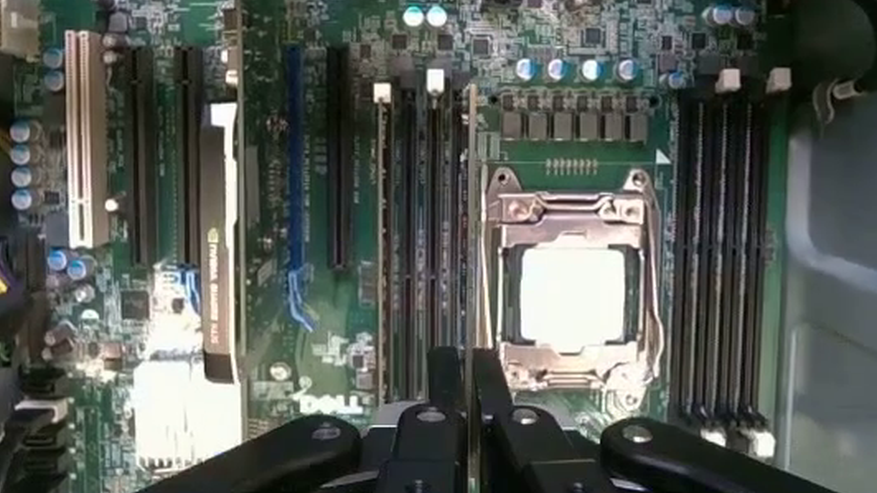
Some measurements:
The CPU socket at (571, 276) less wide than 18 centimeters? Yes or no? Yes.
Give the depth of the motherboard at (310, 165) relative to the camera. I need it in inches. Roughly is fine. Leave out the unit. 11
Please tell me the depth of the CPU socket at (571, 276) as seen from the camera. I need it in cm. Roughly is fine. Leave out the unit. 27
